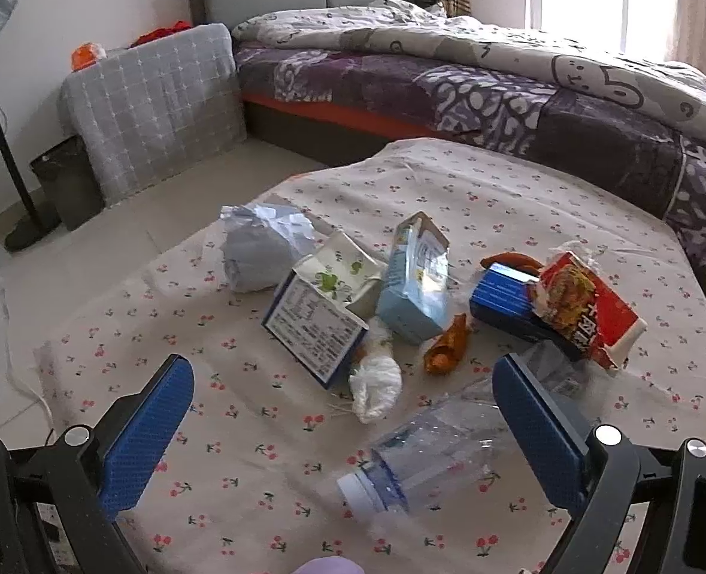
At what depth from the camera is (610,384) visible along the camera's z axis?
254mm

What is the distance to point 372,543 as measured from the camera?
0.197 meters

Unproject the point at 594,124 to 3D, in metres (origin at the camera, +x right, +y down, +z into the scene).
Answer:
(0.409, -0.261, 0.477)

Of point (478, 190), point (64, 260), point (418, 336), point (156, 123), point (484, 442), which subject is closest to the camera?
point (484, 442)

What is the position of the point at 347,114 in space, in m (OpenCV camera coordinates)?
(-0.013, -0.452, 0.897)

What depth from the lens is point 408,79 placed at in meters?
0.714

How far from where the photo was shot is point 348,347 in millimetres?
275

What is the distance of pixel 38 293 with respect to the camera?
0.826 meters

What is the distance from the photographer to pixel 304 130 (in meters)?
1.144

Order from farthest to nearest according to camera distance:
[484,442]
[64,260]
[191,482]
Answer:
[64,260], [191,482], [484,442]

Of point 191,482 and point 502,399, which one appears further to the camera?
point 191,482

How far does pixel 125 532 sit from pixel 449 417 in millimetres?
251

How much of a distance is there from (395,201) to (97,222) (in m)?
1.126

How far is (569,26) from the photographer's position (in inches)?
69.38

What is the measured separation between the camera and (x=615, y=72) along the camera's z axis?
50.1 centimetres

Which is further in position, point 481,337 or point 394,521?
point 481,337

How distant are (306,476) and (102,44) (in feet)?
5.982

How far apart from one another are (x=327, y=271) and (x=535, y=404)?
10.72 inches

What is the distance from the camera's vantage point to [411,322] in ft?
0.959

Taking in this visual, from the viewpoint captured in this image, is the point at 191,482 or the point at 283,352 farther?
the point at 283,352

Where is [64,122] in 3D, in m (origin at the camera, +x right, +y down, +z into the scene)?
(-1.140, -0.620, 1.013)

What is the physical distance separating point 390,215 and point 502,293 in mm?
194
